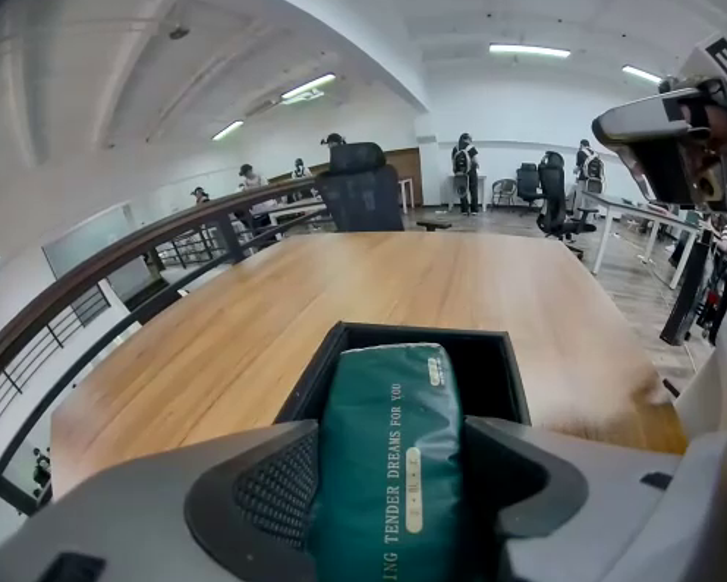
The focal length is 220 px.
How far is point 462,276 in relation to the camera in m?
0.403

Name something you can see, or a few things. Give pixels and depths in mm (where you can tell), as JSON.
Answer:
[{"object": "dark railing", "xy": [101, 273]}, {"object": "black container", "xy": [494, 340], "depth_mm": 127}, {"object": "black office chair", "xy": [365, 194], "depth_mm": 1270}, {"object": "dark green packet", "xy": [390, 458]}]

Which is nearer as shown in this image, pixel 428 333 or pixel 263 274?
pixel 428 333

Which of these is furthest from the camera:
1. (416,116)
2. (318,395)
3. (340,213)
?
(416,116)

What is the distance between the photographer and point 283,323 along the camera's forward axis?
0.353 m

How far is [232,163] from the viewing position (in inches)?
211.15

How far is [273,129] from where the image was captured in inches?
190.26

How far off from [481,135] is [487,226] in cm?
224.1

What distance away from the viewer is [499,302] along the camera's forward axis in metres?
0.309

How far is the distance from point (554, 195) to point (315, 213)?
2257mm

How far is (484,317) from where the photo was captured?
28.4 cm

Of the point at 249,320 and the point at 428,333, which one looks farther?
the point at 249,320

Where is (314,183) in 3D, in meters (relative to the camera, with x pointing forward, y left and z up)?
(1.272, 0.298, 0.640)

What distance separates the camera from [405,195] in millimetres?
4748

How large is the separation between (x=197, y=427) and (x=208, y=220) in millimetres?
867

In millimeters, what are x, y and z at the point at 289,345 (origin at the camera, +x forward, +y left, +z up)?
(301, 105, -75)

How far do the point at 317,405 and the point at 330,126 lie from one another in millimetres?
5964

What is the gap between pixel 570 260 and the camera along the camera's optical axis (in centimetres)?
39.9
